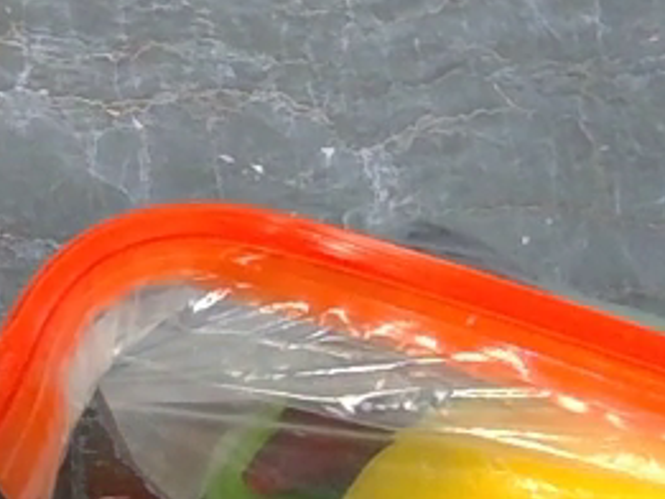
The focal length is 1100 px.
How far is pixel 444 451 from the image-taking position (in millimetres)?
160

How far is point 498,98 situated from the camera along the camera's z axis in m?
0.41

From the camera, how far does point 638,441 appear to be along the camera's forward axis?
0.16 metres

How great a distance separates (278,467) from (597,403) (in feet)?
0.14

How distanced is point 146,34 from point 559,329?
9.17 inches

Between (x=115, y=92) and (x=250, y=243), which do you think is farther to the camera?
(x=115, y=92)

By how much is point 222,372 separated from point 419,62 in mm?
265

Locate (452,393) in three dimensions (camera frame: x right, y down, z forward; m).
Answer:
(0.015, 0.020, 0.157)

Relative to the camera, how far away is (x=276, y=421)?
0.15m

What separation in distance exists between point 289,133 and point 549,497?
0.22m

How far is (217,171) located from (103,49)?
53 mm

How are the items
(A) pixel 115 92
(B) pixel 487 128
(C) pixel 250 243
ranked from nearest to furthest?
(C) pixel 250 243
(A) pixel 115 92
(B) pixel 487 128

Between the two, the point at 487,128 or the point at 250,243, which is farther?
the point at 487,128

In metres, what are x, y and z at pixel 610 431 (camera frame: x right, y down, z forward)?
(0.036, 0.025, 0.162)

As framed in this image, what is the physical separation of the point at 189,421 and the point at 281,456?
0.01 m

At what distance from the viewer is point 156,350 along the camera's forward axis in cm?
14.3

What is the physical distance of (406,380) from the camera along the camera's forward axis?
0.15 meters

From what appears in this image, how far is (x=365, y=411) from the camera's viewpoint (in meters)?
0.16

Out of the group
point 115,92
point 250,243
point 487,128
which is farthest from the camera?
point 487,128

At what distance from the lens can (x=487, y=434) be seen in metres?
0.16

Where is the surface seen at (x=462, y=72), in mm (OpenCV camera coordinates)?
(42, -61, 403)

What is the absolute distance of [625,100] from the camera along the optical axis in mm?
431
